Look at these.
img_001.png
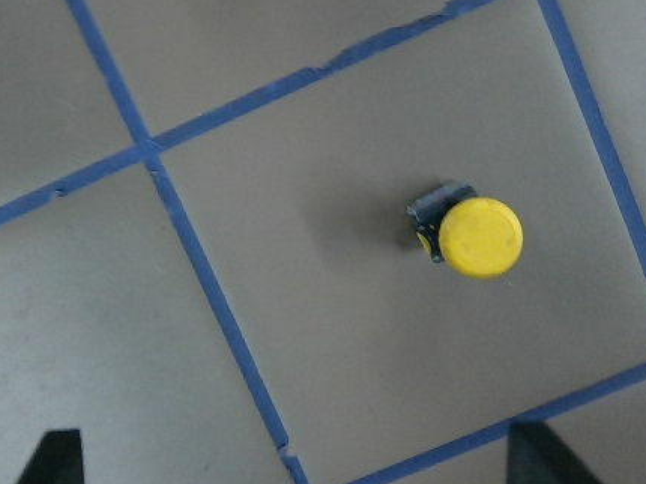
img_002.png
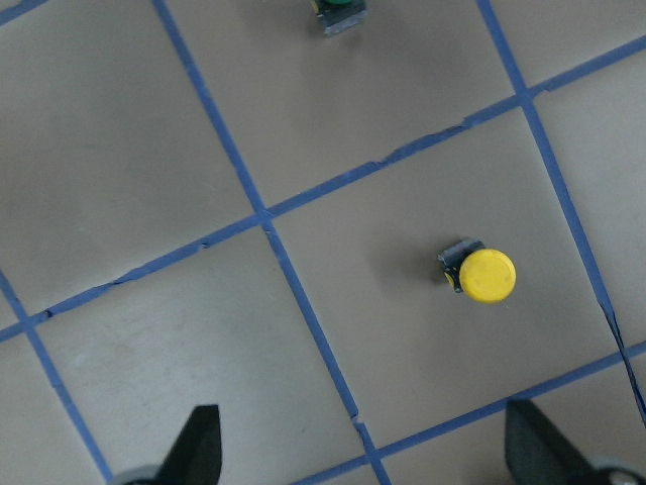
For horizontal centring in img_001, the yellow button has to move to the left.
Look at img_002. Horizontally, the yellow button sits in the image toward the right.
